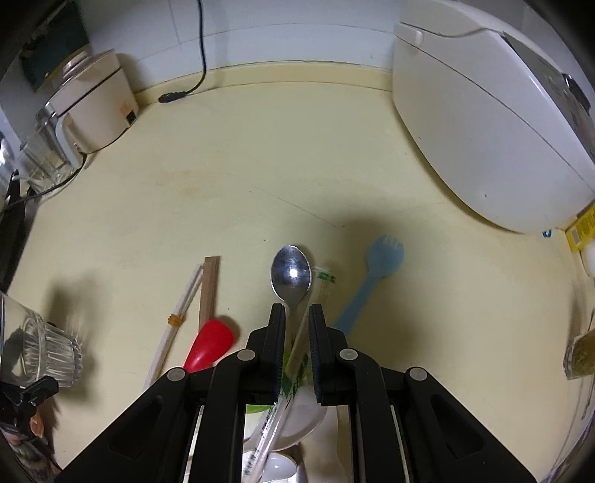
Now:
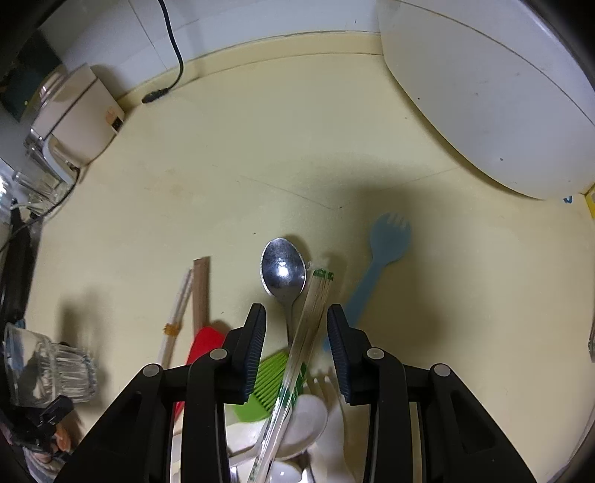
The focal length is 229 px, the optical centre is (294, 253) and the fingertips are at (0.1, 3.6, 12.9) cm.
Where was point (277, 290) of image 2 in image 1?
[285, 291]
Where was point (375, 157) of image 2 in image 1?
[376, 185]
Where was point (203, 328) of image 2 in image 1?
[209, 321]
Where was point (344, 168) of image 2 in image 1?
[348, 192]
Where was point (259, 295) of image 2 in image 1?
[266, 295]
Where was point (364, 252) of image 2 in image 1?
[362, 266]
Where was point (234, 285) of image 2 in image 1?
[241, 284]
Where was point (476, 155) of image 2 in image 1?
[466, 192]
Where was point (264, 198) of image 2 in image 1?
[275, 209]
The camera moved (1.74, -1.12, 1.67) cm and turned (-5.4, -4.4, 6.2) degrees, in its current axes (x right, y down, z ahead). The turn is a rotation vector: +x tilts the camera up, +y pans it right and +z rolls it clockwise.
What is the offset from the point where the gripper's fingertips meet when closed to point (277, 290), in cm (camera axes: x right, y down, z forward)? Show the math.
Same point in image 1: (285, 291)
Lens distortion: small
With the camera's turn undone = (285, 291) rotated by (5.4, 4.4, -6.2) degrees = (306, 269)
Parallax in x = 306 − 277 = 29 px
Pixels from centre = 306 − 294 = 12 px
Depth = (focal length × move right − pixels from centre × move ahead) / parallax = (229 × 1.74 − 12 × 1.67) / 29 = (398.46 − 20.04) / 29 = 378.42 / 29 = 13.0 cm
Right of the camera = (x − centre x) × depth / focal length = (277 − 294) × 13.0 / 229 = -1.0 cm
Down from the camera = (y − centre y) × depth / focal length = (290 − 253) × 13.0 / 229 = 2.1 cm
Offset = (right, down, depth) − fingertips = (-1.0, 2.1, 13.0) − (0.1, 3.6, 12.9) = (-1.1, -1.5, 0.1) cm
Would the fingertips close on that exact spot? maybe
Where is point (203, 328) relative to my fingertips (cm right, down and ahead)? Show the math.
Same point in image 1: (209, 321)
Lens distortion: small
With the camera's turn undone = (209, 321) rotated by (5.4, 4.4, -6.2) degrees = (237, 304)
Parallax in x = 237 − 203 = 34 px
Pixels from centre = 237 − 294 = -57 px
Depth = (focal length × move right − pixels from centre × move ahead) / parallax = (229 × 1.74 − (-57) × 1.67) / 34 = (398.46 − (-95.19)) / 34 = 493.65 / 34 = 14.5 cm
Right of the camera ≈ -6.3 cm
Down from the camera ≈ 5.2 cm
Offset = (right, down, depth) − fingertips = (-6.3, 5.2, 14.5) − (0.1, 3.6, 12.9) = (-6.4, 1.6, 1.6) cm
Would the fingertips close on that exact spot? no
